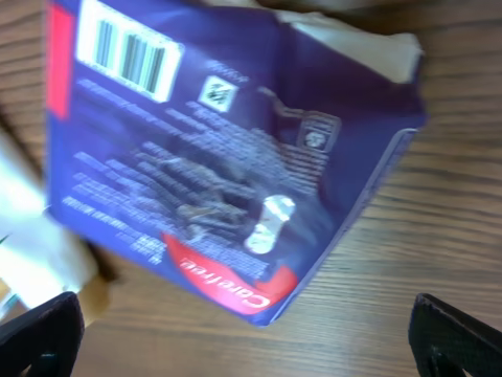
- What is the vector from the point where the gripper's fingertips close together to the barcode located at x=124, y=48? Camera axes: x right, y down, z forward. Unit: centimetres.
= (-3.8, -7.9, 1.4)
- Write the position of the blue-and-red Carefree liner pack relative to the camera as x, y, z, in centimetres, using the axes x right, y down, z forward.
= (-0.2, -2.3, 11.0)
